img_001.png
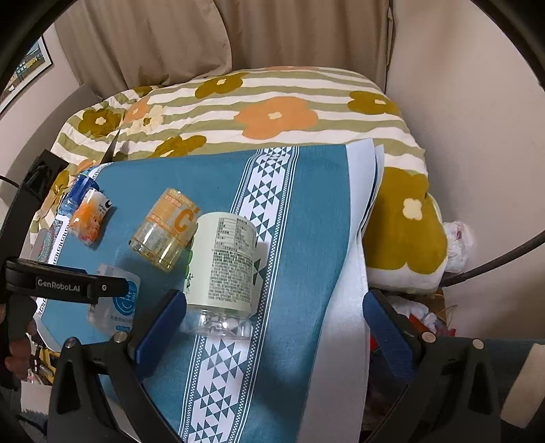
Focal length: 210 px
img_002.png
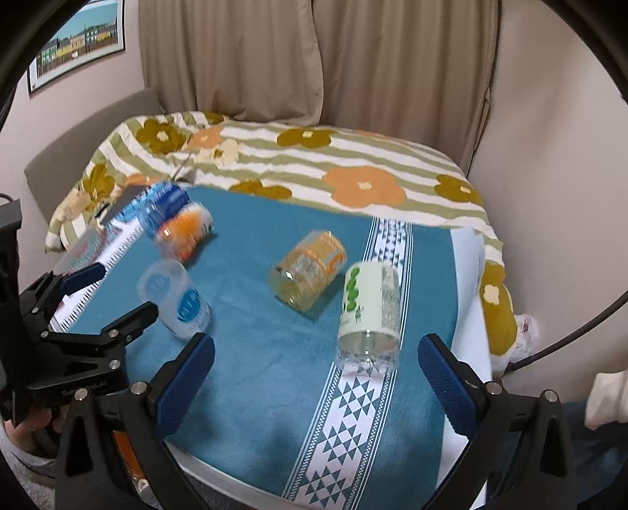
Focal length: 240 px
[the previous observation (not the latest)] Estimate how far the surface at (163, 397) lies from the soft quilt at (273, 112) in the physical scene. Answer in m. 0.785 metres
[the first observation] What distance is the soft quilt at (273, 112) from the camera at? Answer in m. 0.647 metres
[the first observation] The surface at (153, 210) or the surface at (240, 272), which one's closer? The surface at (240, 272)
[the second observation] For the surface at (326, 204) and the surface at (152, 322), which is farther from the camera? The surface at (326, 204)
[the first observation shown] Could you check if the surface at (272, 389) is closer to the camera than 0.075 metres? No
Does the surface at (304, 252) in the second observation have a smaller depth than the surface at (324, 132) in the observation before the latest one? Yes
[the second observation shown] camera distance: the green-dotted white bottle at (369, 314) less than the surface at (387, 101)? Yes
